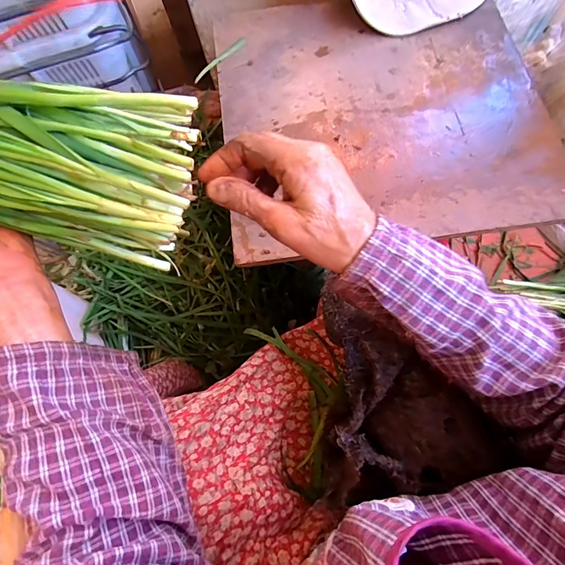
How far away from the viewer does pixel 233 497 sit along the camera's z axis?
0.326 meters

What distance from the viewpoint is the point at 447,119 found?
489 millimetres

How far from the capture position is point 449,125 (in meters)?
0.485

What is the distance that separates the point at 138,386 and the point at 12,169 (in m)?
0.178

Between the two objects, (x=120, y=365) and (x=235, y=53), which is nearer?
(x=120, y=365)

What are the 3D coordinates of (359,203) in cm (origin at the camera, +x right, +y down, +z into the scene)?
(5.0, -5.0, 22.6)

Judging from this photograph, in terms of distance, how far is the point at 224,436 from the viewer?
1.188 feet

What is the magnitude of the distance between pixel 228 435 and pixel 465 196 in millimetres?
402

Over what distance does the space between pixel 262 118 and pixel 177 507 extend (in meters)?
0.466

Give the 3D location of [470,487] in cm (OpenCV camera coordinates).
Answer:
(14.5, 15.8, 25.9)

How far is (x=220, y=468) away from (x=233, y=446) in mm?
30

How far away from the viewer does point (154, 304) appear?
69.9 cm

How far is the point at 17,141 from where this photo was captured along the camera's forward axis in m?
0.213

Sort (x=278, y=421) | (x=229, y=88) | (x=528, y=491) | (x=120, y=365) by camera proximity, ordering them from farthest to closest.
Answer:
(x=229, y=88), (x=278, y=421), (x=120, y=365), (x=528, y=491)

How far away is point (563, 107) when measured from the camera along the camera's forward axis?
655mm

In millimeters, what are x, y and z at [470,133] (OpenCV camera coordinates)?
(256, -201, 475)

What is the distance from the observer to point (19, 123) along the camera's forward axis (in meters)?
0.208

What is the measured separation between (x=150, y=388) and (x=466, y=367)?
0.838ft

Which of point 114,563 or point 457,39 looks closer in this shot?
point 114,563

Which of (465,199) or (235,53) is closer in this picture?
(465,199)

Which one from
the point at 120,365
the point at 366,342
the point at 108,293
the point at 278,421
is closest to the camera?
the point at 120,365

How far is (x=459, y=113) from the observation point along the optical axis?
493 mm

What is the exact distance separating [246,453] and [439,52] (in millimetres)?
627
